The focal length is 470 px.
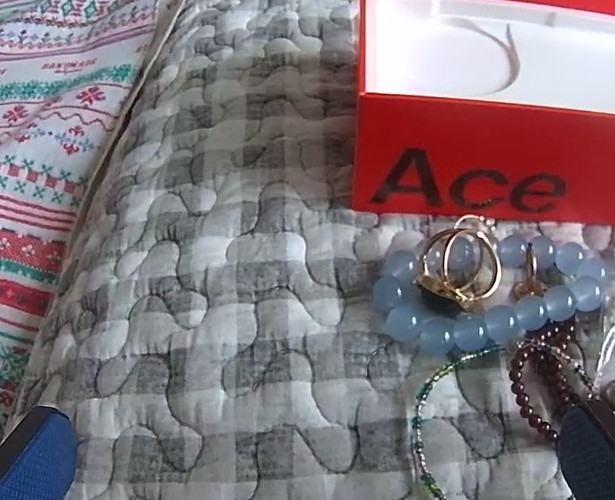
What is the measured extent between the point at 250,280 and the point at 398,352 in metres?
0.06

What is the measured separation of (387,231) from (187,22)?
0.19m

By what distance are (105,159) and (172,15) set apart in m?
0.12

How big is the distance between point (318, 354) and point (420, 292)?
0.130 ft

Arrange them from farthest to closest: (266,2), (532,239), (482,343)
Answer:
(266,2)
(532,239)
(482,343)

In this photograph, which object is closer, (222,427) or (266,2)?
(222,427)

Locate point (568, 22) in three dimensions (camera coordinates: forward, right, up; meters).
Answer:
(0.222, 0.117, 0.102)

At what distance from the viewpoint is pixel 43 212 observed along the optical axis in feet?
0.94

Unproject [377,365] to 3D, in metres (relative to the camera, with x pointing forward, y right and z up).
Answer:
(0.179, 0.022, -0.037)

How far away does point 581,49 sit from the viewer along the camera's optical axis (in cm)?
21.7

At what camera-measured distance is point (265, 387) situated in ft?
0.58

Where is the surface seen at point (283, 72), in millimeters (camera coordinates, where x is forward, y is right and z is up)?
(264, -12, 85)

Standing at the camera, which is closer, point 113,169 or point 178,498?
point 178,498

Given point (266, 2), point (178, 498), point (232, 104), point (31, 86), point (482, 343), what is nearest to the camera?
point (178, 498)

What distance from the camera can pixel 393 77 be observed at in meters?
0.21

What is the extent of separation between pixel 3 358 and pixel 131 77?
179 mm

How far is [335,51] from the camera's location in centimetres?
27.2

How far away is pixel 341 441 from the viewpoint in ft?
0.54

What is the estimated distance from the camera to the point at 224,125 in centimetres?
24.7

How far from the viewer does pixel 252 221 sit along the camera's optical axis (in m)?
0.22

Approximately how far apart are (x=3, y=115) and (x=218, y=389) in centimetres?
25.4

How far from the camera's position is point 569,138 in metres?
0.17

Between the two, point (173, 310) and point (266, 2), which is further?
point (266, 2)
